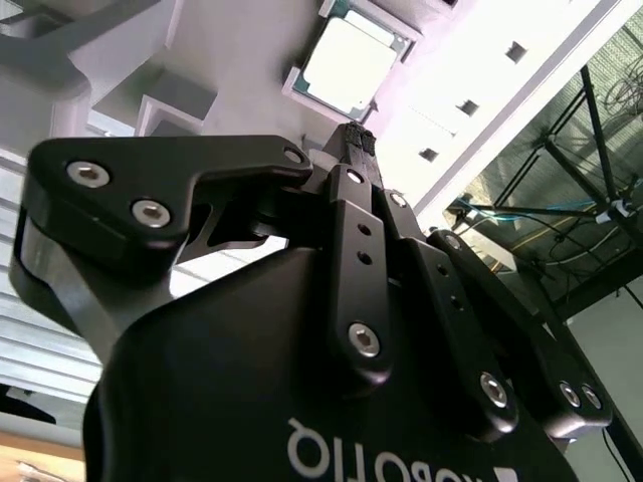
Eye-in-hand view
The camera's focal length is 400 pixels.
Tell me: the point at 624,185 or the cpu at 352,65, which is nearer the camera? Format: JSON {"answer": "cpu at 352,65"}
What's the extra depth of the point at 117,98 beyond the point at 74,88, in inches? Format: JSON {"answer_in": 5.5}
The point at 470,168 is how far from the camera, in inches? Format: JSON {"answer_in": 11.3}
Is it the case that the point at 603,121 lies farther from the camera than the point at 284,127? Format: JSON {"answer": true}
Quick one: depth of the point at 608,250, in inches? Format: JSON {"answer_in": 55.9}
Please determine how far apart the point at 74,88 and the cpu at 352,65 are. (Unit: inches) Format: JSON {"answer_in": 5.9}
